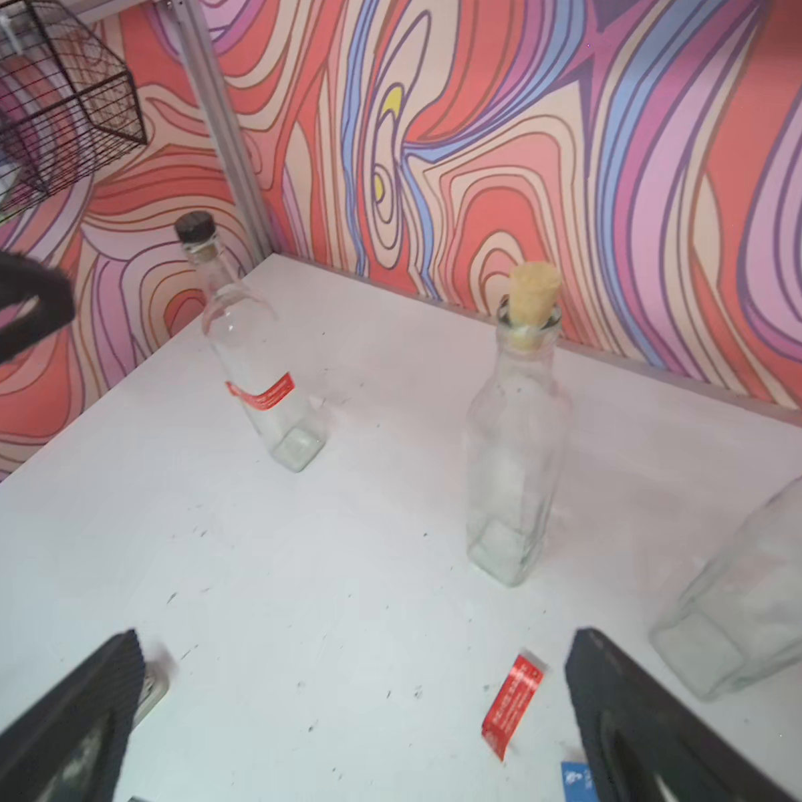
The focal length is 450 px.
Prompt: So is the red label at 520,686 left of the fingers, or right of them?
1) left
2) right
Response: 2) right

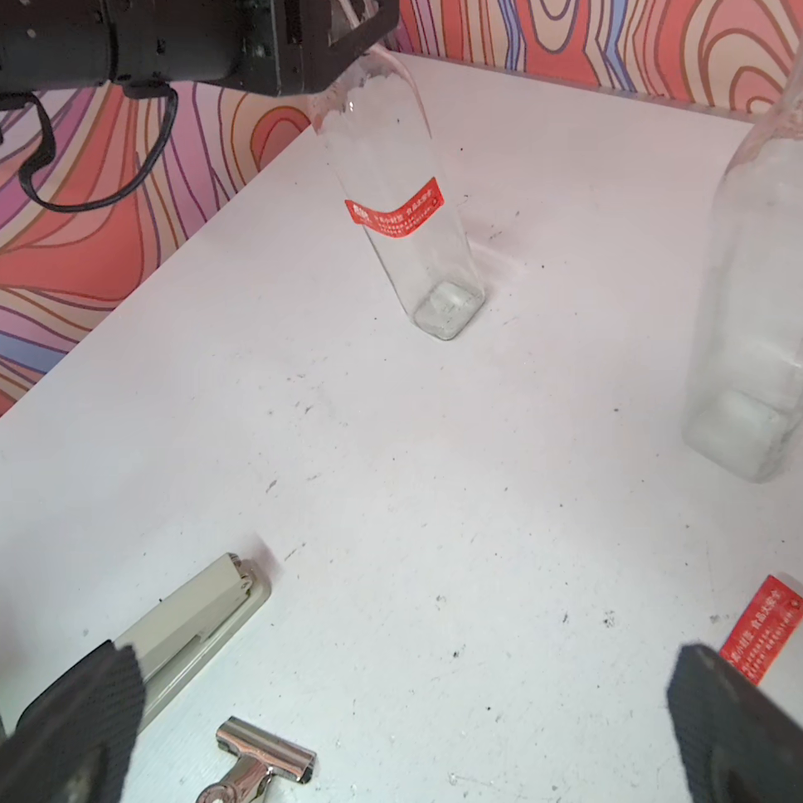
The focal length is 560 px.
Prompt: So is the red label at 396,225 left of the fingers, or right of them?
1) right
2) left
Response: 2) left

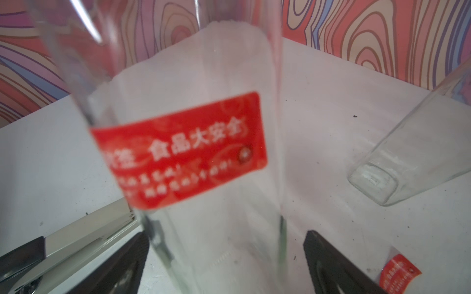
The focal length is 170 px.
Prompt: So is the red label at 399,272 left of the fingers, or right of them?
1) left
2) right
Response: 2) right

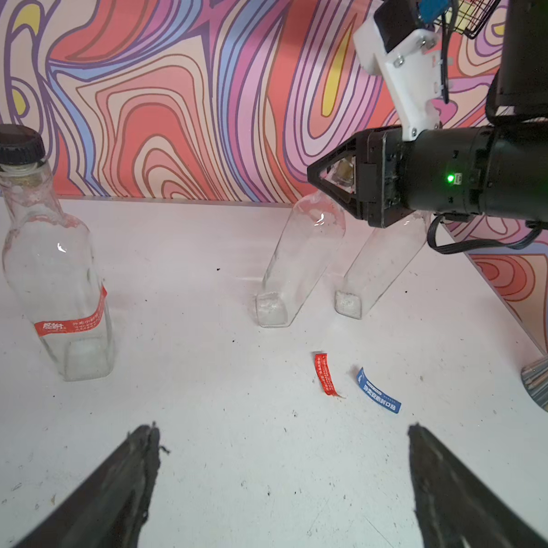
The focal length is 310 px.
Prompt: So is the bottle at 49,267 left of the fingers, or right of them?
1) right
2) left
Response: 2) left

